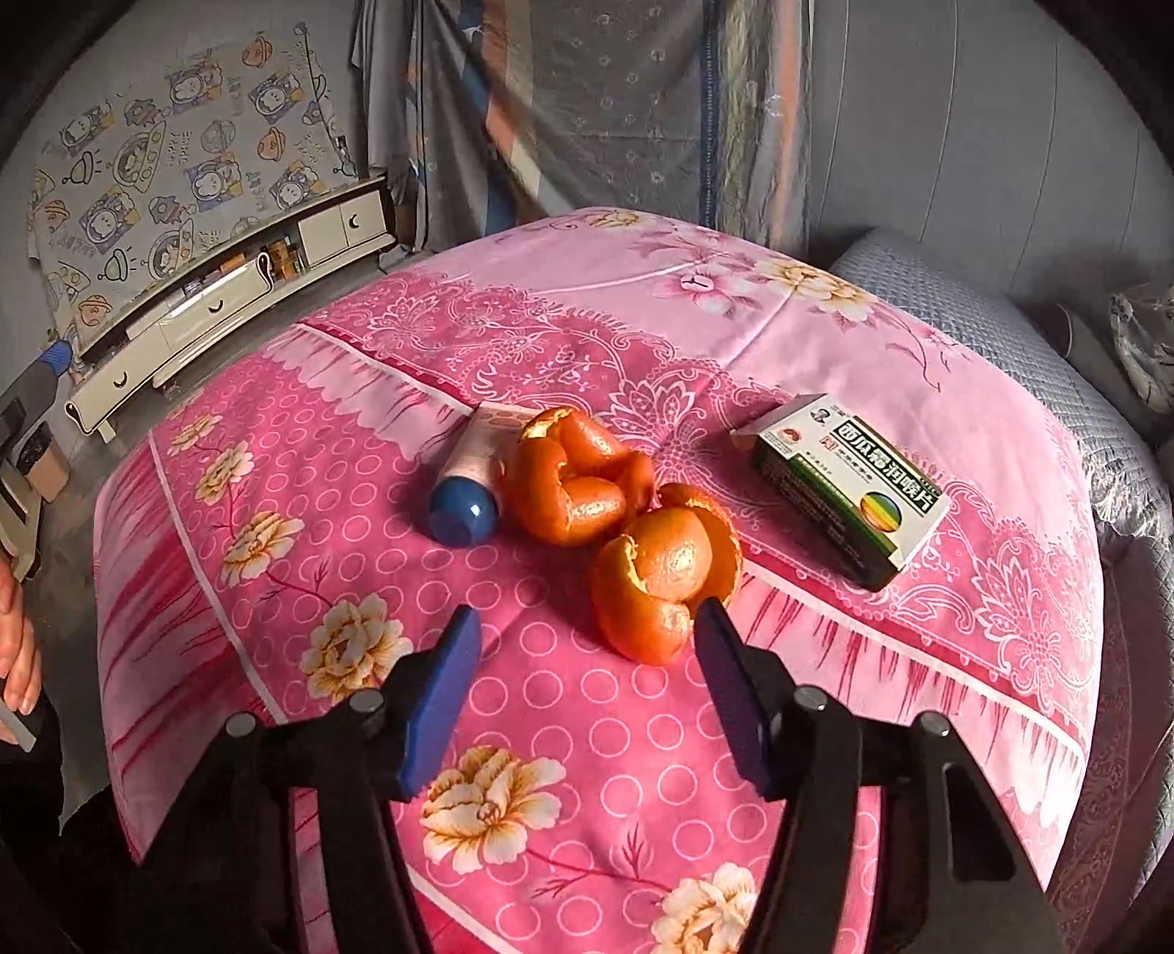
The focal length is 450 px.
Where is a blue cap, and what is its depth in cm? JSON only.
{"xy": [462, 511], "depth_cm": 18.1}
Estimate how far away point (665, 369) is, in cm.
27.4
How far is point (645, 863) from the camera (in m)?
0.109
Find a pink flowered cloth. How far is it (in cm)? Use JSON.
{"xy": [266, 568], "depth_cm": 18.0}
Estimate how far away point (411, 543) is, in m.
0.193
